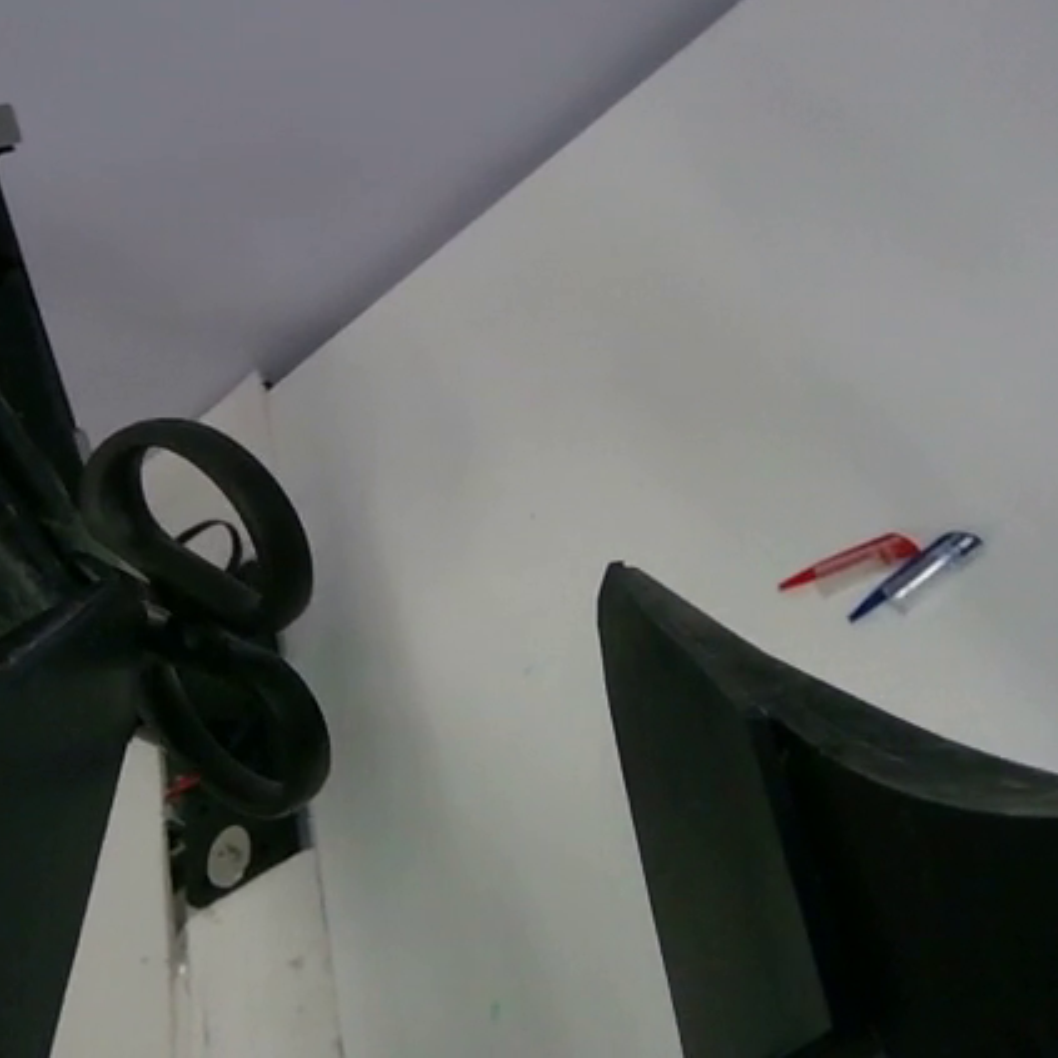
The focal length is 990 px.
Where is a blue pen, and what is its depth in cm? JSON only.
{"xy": [946, 551], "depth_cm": 34.3}
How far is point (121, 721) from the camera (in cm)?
13.9
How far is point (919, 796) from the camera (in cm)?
6.5
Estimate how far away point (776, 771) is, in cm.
8.1
